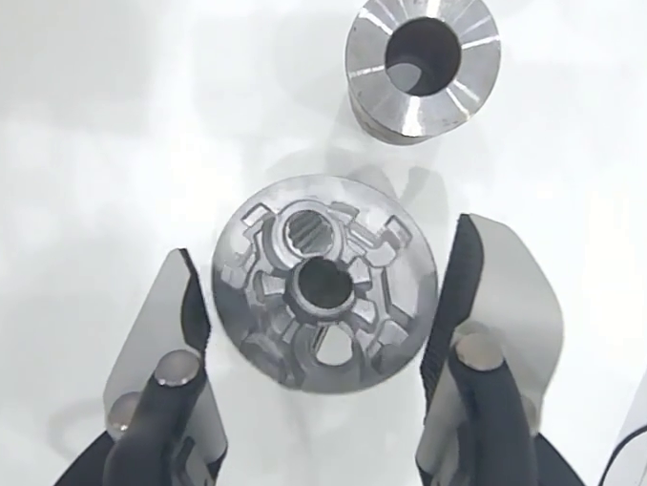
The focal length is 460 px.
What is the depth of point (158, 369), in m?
0.087
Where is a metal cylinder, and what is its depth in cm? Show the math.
Position in the image: (424, 52)
Edge pixels: (347, 70), (500, 45)
Size in pixels = sqrt((500 - 347)^2 + (70 - 45)^2) = 155 px
Real size: about 3.7 cm
Distance = focal length * real size / size in pixels = 460 * 3.7 / 155 = 11.0 cm
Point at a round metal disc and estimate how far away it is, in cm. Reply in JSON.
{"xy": [326, 280], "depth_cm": 9.9}
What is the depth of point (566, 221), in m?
0.160
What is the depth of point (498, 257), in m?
0.100
